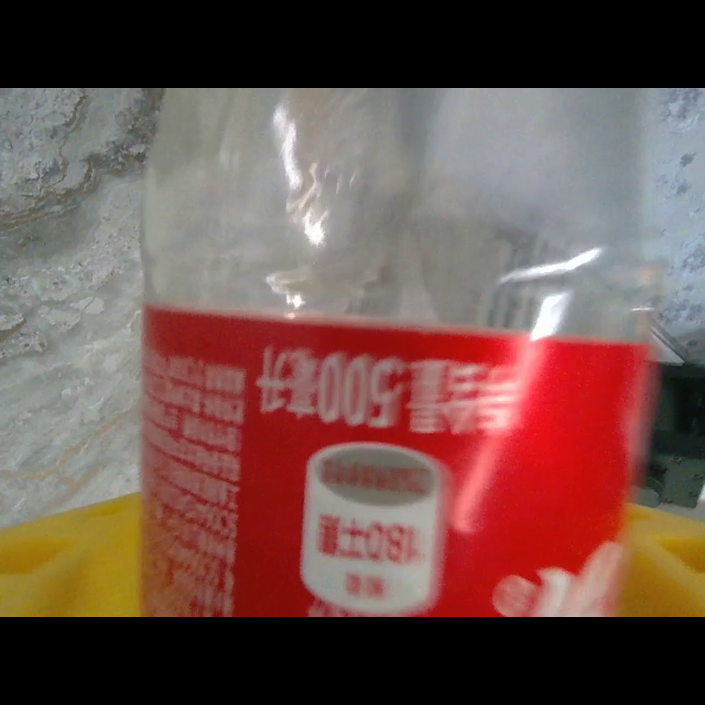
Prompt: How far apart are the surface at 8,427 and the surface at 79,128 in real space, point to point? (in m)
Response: Just about 0.207 m.

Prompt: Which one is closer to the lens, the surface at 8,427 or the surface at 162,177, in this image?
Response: The surface at 8,427 is closest.

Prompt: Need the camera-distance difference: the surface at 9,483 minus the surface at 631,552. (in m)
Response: My estimate is 0.142 m.

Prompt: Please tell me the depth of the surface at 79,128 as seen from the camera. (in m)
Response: 0.293 m, roughly.

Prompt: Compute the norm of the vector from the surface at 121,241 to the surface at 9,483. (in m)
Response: 0.154 m or so.

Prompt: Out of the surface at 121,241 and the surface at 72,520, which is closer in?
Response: The closer one is the surface at 72,520.

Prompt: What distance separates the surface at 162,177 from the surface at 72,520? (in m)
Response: I get 0.291 m.

